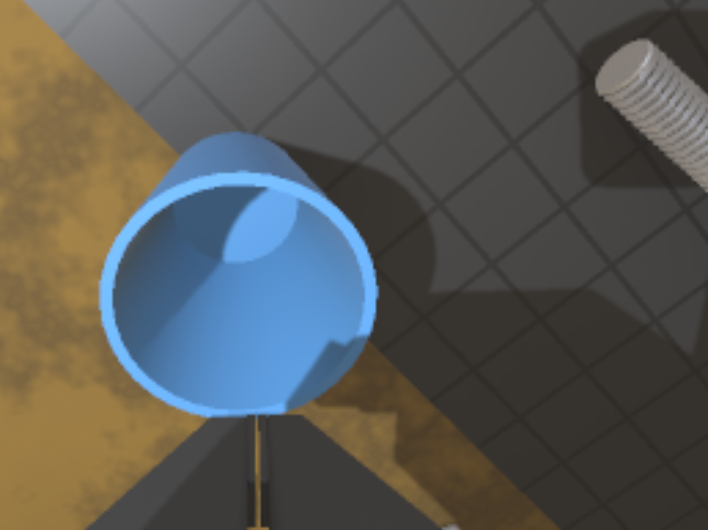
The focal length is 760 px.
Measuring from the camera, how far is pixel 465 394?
0.29m

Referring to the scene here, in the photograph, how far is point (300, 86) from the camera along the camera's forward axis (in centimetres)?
23.7

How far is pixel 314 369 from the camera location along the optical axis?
0.649 ft

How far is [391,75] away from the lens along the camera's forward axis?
0.788 feet

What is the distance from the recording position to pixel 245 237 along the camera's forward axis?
0.25 m

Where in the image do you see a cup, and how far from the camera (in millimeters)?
(237, 284), 242 millimeters

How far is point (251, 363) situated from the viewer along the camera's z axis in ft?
0.68
